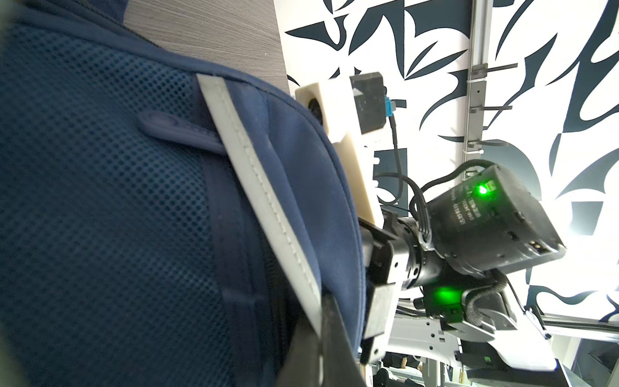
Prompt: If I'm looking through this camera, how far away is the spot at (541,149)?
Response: The depth is 50.4 cm.

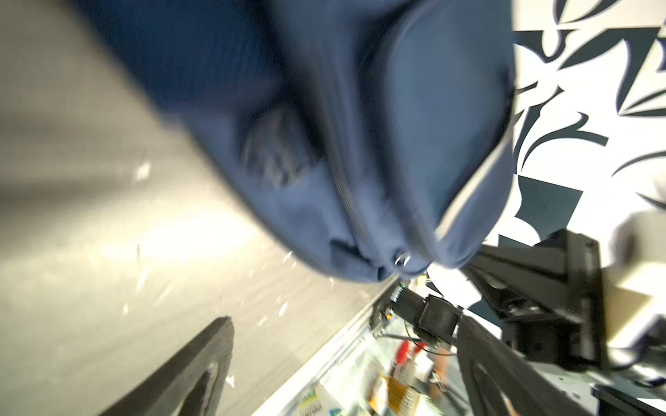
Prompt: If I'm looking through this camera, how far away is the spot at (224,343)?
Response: The depth is 9.0 cm.

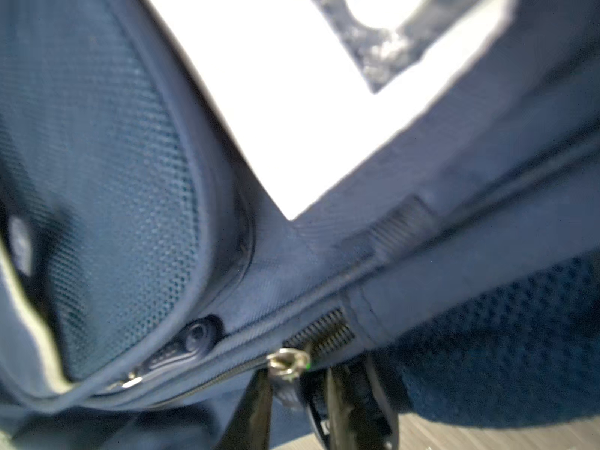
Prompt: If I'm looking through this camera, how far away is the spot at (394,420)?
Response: The depth is 7.7 cm.

